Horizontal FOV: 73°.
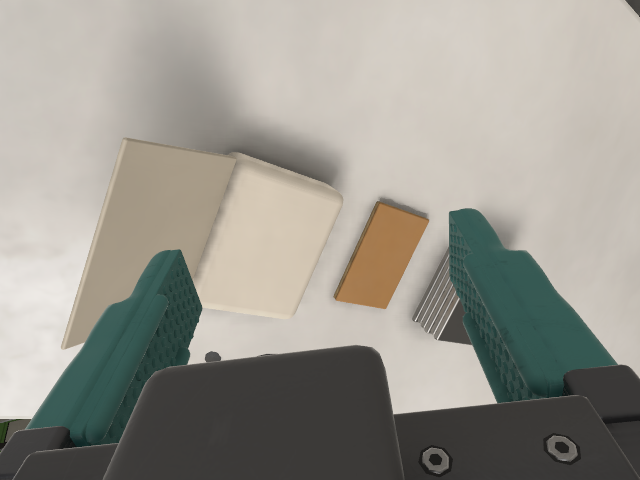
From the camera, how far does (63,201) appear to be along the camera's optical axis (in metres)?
0.390

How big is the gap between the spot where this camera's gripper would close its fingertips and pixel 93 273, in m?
0.210

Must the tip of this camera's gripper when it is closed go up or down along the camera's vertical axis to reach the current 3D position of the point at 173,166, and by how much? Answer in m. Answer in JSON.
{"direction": "up", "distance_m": 0.063}

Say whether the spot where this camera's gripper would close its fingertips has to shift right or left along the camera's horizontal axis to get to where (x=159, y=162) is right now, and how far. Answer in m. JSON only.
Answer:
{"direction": "left", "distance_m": 0.113}

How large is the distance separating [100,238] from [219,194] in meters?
0.123

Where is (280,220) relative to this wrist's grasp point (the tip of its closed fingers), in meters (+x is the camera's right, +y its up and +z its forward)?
(-0.039, 0.028, 0.276)

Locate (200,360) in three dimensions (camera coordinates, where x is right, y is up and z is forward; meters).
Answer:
(-0.144, -0.145, 0.521)

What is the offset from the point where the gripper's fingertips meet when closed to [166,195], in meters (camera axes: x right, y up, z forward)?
(-0.116, 0.042, 0.169)

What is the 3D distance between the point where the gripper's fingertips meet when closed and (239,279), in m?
0.296

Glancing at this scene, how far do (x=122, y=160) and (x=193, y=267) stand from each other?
0.507 feet

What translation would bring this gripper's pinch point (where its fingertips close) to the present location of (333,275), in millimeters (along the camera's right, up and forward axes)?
(18, -37, 397)

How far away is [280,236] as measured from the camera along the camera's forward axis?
0.441 m

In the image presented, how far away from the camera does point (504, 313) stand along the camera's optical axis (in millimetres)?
101

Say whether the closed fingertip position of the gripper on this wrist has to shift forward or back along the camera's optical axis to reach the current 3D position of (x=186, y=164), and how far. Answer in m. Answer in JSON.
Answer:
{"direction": "forward", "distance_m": 0.173}

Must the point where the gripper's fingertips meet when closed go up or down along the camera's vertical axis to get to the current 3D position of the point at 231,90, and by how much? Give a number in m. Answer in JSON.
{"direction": "up", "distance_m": 0.151}

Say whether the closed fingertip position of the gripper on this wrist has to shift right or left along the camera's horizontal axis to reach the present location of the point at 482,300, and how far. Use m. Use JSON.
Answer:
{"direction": "right", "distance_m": 0.042}

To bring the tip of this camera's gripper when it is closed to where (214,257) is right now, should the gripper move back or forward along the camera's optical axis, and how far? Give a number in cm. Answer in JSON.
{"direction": "forward", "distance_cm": 26.1}

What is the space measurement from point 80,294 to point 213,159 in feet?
0.471

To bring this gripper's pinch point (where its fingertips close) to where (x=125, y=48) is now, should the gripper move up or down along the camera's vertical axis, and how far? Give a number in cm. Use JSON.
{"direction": "up", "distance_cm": 17.0}

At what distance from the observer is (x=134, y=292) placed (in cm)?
13.4
